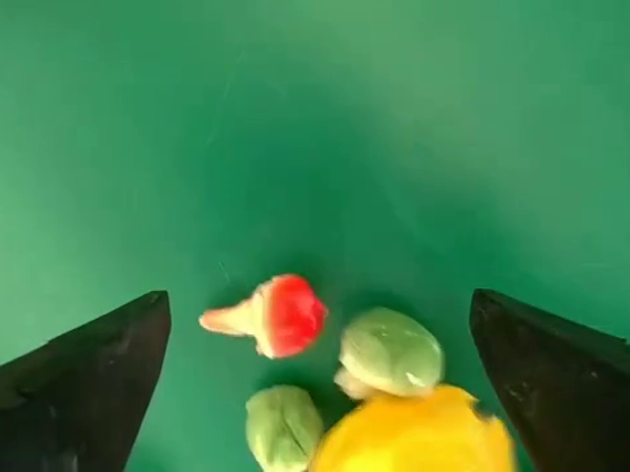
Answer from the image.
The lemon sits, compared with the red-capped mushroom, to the right in the photo.
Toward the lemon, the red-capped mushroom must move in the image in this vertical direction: down.
